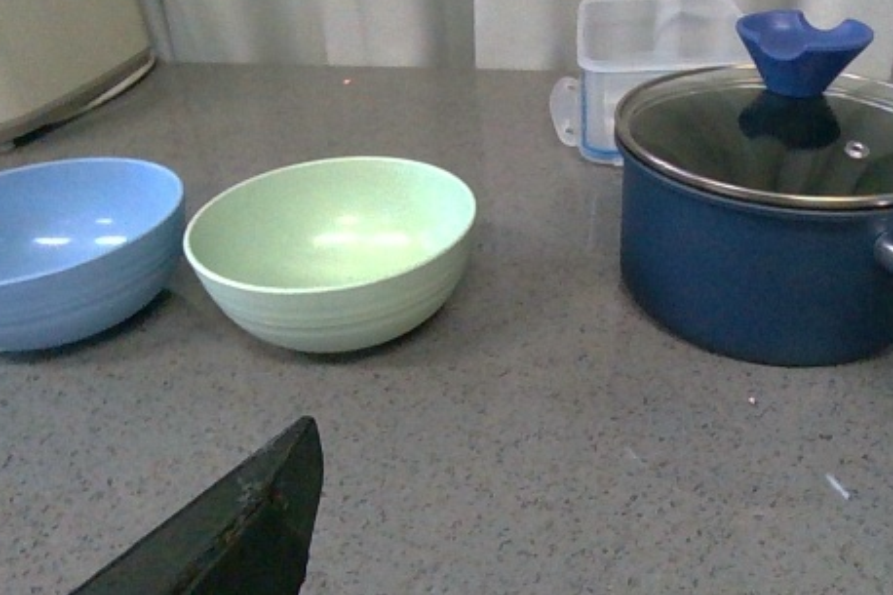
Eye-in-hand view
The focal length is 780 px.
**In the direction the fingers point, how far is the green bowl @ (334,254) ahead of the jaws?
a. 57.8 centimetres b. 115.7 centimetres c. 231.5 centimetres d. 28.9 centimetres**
d. 28.9 centimetres

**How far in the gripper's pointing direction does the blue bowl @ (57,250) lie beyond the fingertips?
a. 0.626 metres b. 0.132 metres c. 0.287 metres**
c. 0.287 metres

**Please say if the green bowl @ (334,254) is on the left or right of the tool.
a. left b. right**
a. left

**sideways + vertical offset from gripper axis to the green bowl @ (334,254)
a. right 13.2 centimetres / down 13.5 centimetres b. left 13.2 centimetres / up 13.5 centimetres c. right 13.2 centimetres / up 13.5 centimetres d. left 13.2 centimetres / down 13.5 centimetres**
d. left 13.2 centimetres / down 13.5 centimetres

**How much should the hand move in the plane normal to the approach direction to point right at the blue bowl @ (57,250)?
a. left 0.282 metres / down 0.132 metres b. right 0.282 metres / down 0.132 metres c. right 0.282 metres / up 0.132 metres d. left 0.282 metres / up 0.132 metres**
a. left 0.282 metres / down 0.132 metres

